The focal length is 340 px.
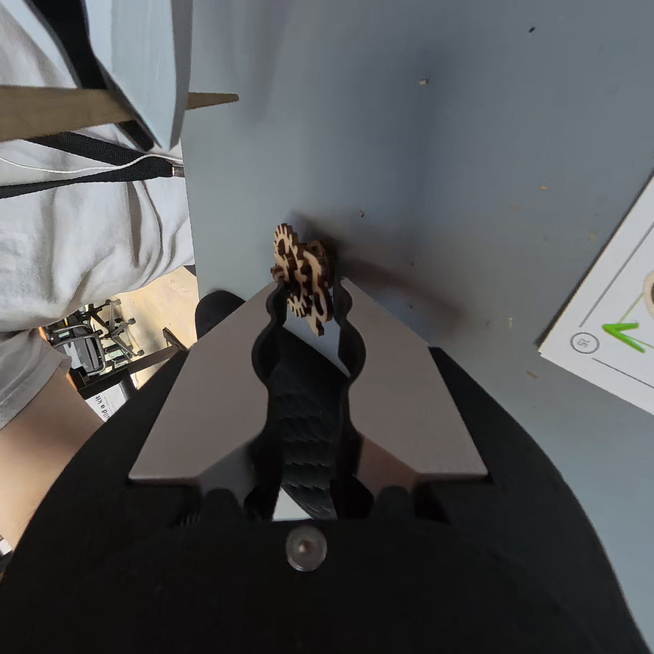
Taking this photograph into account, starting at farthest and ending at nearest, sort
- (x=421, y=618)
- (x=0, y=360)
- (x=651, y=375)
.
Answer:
(x=0, y=360), (x=651, y=375), (x=421, y=618)

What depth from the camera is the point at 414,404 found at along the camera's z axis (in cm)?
8.0

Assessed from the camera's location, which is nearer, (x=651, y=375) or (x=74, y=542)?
(x=74, y=542)

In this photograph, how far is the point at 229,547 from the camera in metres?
0.051

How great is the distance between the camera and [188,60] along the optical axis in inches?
2.92

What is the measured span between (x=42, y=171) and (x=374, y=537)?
32.0 cm

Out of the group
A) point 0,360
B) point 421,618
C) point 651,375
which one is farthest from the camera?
point 0,360

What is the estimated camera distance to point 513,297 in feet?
0.372

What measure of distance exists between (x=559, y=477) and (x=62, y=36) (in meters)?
0.130

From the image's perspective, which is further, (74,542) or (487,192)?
(487,192)

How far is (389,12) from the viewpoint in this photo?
0.106m

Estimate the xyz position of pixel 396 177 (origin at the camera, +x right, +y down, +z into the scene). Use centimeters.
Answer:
(2.5, -5.6, 12.6)

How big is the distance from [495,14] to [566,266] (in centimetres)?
7.1

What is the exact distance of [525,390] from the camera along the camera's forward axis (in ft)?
0.401

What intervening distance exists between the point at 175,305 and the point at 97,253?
7.660ft

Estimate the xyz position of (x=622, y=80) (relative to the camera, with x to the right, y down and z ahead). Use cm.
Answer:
(6.7, -5.7, 7.9)

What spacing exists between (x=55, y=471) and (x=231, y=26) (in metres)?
0.330

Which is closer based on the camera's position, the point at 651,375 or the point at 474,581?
the point at 474,581

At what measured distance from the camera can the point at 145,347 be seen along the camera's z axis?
343.1cm

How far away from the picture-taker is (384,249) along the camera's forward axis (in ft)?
0.464

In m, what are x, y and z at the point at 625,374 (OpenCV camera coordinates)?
(0.083, 0.013, 0.100)

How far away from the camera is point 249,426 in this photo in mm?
74

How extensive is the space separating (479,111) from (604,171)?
1.46 inches
